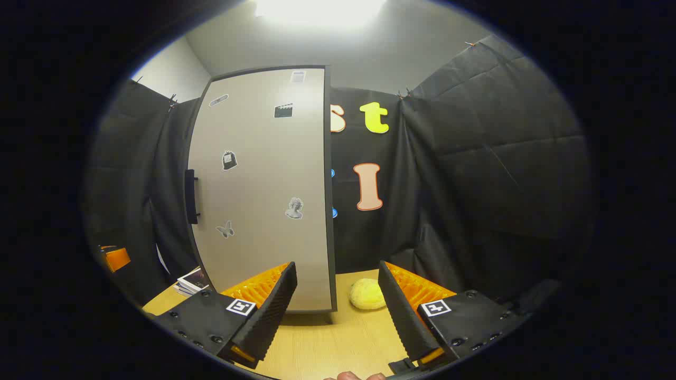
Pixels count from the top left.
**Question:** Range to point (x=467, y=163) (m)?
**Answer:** 0.593 meters

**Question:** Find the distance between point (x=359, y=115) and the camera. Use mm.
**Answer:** 969 millimeters

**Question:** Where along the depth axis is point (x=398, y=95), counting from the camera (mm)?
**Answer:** 1081 millimeters

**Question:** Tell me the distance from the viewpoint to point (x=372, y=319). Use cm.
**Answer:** 45.0 centimeters

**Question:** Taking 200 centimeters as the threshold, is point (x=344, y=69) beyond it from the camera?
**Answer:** Nope

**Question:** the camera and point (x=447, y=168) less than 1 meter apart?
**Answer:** Yep

